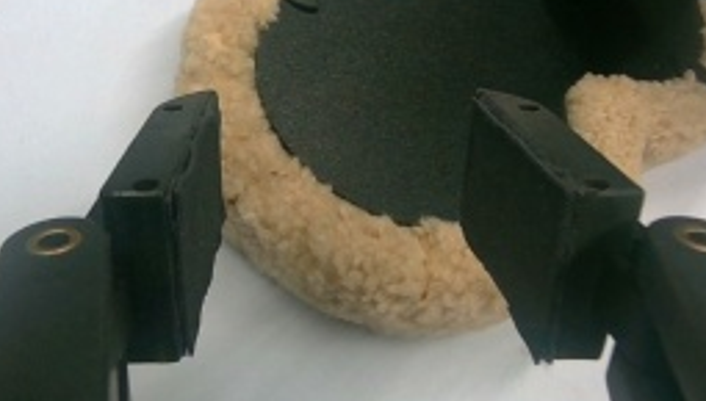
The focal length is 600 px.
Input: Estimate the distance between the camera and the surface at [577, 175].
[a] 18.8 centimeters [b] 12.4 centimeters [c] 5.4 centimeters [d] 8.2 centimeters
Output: d
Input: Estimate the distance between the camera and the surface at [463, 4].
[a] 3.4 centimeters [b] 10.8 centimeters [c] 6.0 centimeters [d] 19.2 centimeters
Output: d
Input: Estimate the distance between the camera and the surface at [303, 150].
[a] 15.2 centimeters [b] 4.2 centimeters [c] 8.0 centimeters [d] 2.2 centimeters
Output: a
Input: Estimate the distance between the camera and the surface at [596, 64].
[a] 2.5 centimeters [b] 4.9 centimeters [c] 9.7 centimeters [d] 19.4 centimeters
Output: d
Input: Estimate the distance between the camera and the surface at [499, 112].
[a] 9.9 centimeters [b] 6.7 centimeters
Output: a
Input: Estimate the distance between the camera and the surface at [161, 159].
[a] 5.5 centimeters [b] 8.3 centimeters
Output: b
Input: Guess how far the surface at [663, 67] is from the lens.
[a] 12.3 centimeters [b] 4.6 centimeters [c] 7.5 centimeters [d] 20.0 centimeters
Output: d
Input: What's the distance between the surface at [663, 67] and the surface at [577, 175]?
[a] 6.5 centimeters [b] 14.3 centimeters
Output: b
